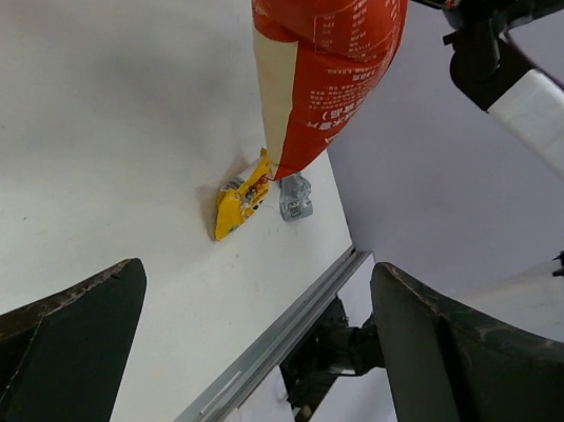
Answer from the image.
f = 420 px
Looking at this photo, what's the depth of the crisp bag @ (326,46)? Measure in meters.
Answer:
approx. 0.264 meters
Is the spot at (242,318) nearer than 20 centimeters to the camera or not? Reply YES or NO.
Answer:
NO
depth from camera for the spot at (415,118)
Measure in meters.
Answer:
approx. 0.739 meters
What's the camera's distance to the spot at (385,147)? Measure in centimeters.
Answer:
approx. 77.8 centimeters
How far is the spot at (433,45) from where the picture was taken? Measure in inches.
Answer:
approx. 27.3 inches
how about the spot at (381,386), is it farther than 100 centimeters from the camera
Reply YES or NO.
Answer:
NO
